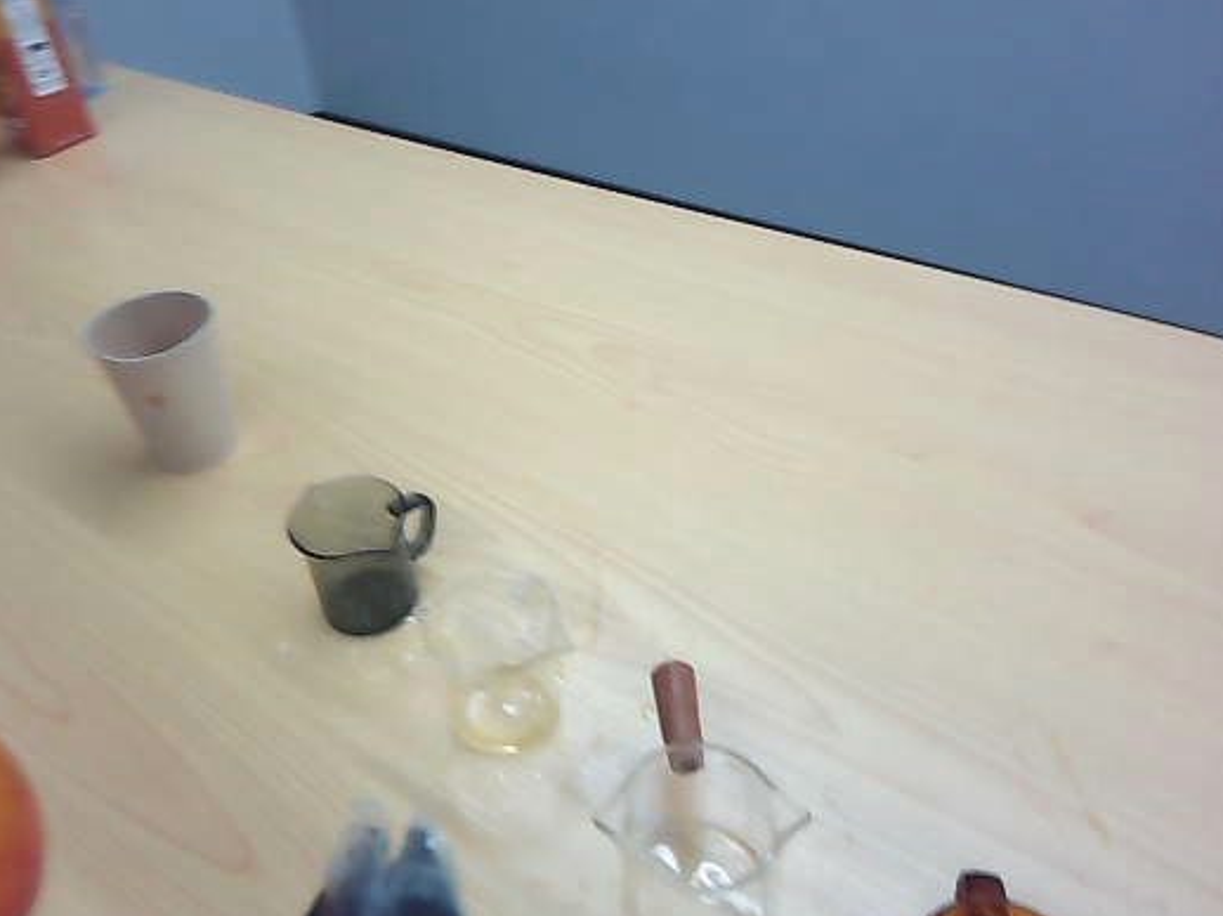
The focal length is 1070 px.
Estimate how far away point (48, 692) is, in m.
0.539
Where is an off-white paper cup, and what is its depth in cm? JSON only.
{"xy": [149, 341], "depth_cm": 65.5}
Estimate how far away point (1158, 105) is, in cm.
148.3
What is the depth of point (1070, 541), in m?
0.542
